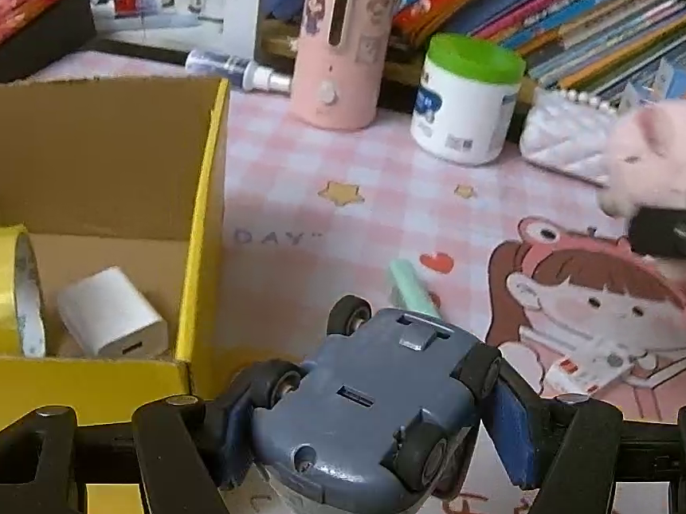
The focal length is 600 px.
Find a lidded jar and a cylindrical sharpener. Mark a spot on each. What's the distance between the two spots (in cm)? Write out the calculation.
Lidded jar: pixel (468, 100), depth ≈ 51.0 cm
Cylindrical sharpener: pixel (345, 38), depth ≈ 50.7 cm
Offset across the image ≈ 12.2 cm
Depth offset = 51.0 − 50.7 = 0.3 cm
Total distance = √(offset across the image² + depth offset²) = √(12.2² + 0.3²) = 12.2 cm
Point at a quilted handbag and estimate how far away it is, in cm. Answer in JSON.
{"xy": [564, 134], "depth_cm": 54.1}
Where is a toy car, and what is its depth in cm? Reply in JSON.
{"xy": [373, 409], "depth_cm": 11.5}
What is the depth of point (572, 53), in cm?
64.9
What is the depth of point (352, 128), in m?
0.56
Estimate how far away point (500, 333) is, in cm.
37.1
